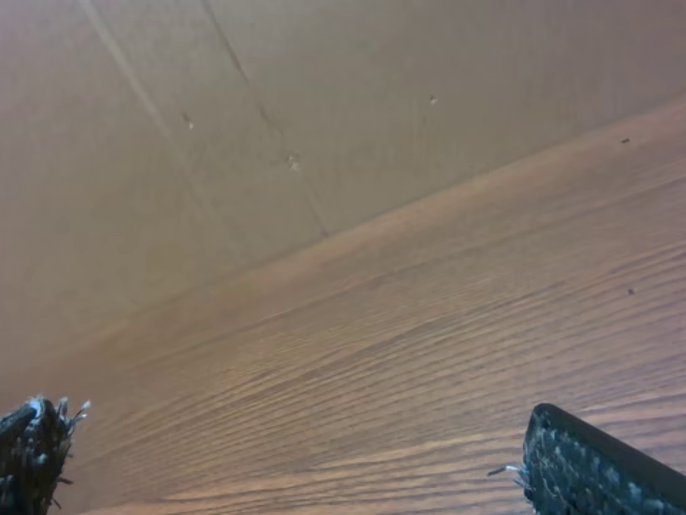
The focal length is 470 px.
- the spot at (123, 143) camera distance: 62.1 cm.
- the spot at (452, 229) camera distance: 52.2 cm.
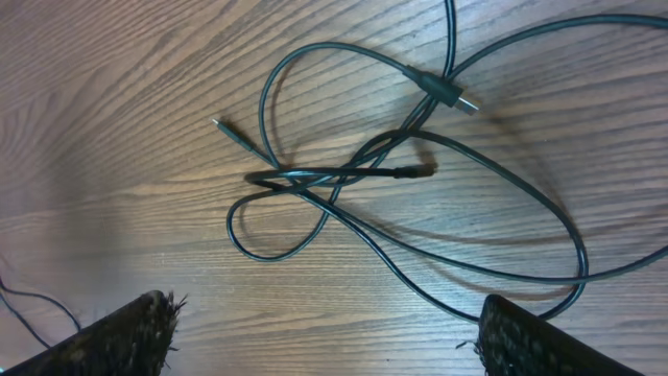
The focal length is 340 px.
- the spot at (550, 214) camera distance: 22.3 cm.
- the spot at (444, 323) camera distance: 28.3 cm.
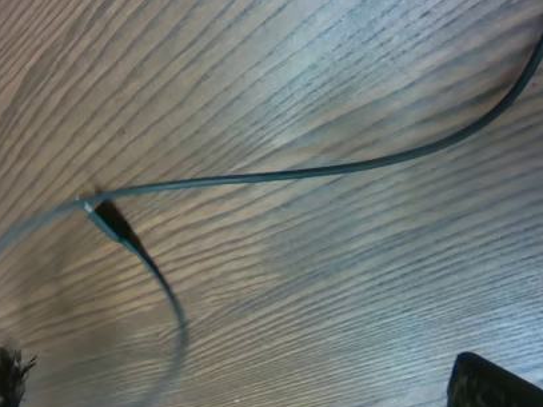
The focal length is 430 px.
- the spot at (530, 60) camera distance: 18.5 cm.
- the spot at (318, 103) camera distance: 21.7 cm.
